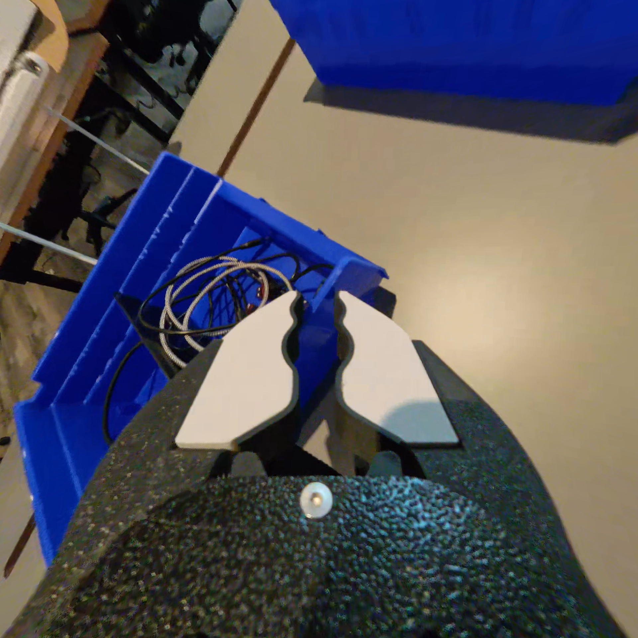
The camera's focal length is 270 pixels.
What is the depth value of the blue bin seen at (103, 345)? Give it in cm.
27.9 centimeters or so.

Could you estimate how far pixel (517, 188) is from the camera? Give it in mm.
Looks like 192 millimeters.

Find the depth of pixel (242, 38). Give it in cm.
I'd say 40.2 centimeters.

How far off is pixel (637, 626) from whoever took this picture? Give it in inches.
Roughly 5.1 inches.

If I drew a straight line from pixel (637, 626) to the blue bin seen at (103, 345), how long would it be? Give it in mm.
Roughly 424 millimeters.

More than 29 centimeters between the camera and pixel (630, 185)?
no

